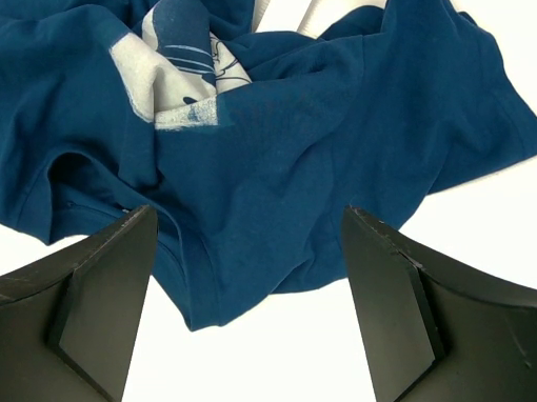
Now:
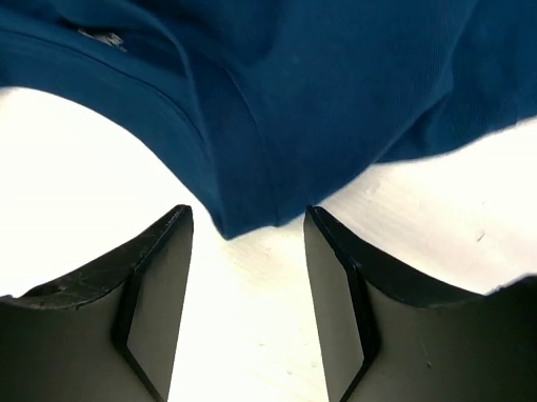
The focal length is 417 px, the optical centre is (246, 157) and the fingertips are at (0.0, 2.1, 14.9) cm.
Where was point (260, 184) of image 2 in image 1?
[212, 300]
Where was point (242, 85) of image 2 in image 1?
[208, 245]
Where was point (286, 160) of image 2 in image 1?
[226, 288]
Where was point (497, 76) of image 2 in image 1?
[336, 250]
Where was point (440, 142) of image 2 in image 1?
[310, 284]
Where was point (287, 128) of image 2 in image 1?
[228, 271]
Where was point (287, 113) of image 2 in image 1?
[229, 263]
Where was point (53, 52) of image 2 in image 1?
[107, 219]
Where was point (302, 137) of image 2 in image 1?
[235, 276]
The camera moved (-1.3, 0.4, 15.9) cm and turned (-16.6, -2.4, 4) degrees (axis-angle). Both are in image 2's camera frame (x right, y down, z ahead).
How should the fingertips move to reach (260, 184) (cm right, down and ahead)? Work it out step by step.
In image 1: (212, 300)
Lens distortion: small
Without the rotation = (212, 300) rotated by (16.6, 2.4, -4) degrees = (236, 175)
Parallax in x = 236 − 260 = -24 px
Pixels from centre = 236 − 246 = -10 px
Depth = (focal length × move right − pixels from centre × move ahead) / parallax = (417 × (-1.3) − (-10) × 15.9) / (-24) = (-542.1 − (-159)) / (-24) = -383.1 / (-24) = 16.0 cm
Right of the camera = (x − centre x) × depth / focal length = (260 − 246) × 16.0 / 417 = 0.5 cm
Down from the camera = (y − centre y) × depth / focal length = (184 − 157) × 16.0 / 417 = 1.0 cm
Offset = (right, down, depth) − fingertips = (0.5, 1.0, 16.0) − (0.0, 2.1, 14.9) = (0.5, -1.1, 1.1) cm
Would the fingertips close on that exact spot? maybe
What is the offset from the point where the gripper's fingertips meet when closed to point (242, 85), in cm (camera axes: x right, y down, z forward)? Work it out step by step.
In image 1: (208, 245)
Lens distortion: small
Without the rotation = (208, 245) rotated by (16.6, 2.4, -4) degrees = (228, 125)
Parallax in y = 125 − 85 = 40 px
Pixels from centre = 125 − 157 = -32 px
Depth = (focal length × move down − pixels from centre × move ahead) / parallax = (417 × 0.4 − (-32) × 15.9) / 40 = (166.8 − (-508.8)) / 40 = 675.6 / 40 = 16.9 cm
Right of the camera = (x − centre x) × depth / focal length = (242 − 246) × 16.9 / 417 = -0.2 cm
Down from the camera = (y − centre y) × depth / focal length = (85 − 157) × 16.9 / 417 = -2.9 cm
Offset = (right, down, depth) − fingertips = (-0.2, -2.9, 16.9) − (0.0, 2.1, 14.9) = (-0.2, -5.0, 2.0) cm
Would the fingertips close on that exact spot? no
